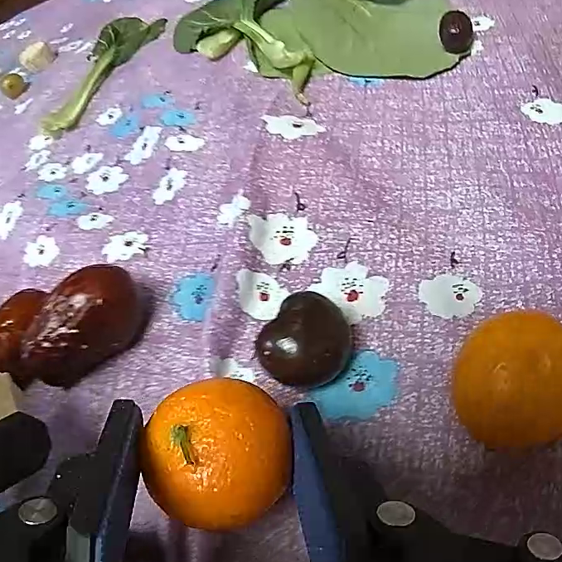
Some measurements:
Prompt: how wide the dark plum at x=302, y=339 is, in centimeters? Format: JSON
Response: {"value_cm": 2.5}

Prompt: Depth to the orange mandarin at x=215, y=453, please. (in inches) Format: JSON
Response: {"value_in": 4.0}

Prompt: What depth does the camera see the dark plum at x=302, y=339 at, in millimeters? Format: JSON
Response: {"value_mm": 141}

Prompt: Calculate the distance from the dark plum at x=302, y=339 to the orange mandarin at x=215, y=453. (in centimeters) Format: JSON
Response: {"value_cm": 5.0}

